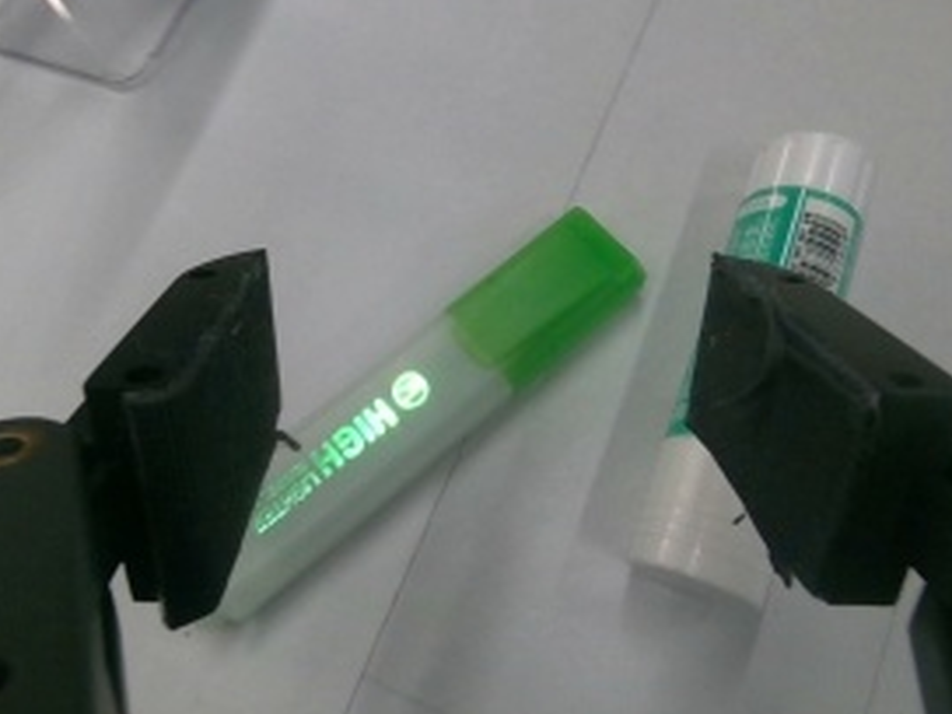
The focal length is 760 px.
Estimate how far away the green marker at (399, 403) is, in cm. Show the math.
Physical span: about 2.2 cm
Endpoints: (373, 372), (440, 453)
Span in the image = sqrt((440 - 373)^2 + (453 - 372)^2) = 105 px
Depth = focal length * physical span / span in the image = 760 * 2.2 / 105 = 15.9 cm
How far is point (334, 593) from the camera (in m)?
0.16
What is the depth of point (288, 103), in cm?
20.3
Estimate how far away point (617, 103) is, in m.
0.19
